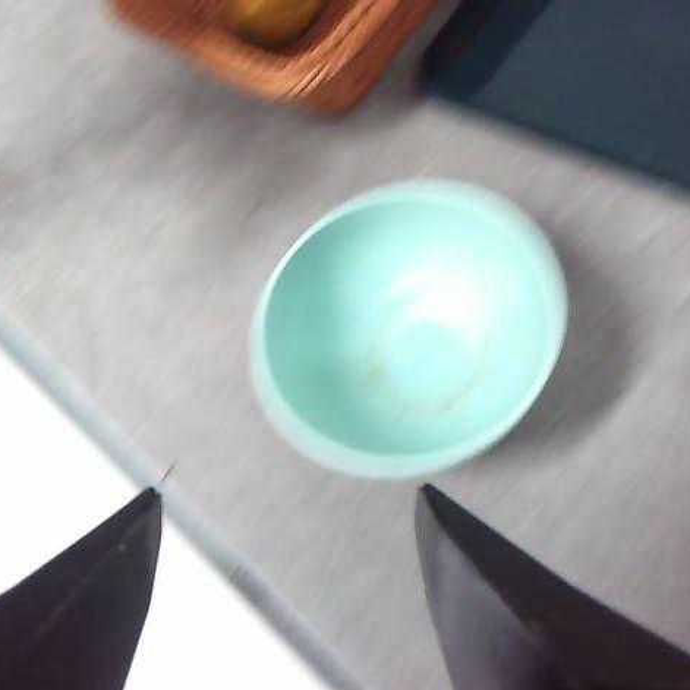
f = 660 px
<question>Could you tell me how far to the left or right the teal bowl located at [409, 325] is from the fingers? (in cm)</question>
<answer>right 5.8</answer>
<question>Compute the distance along the gripper's forward axis from the finger tips to the teal bowl. (in cm) Digits only.</question>
<answer>19.0</answer>
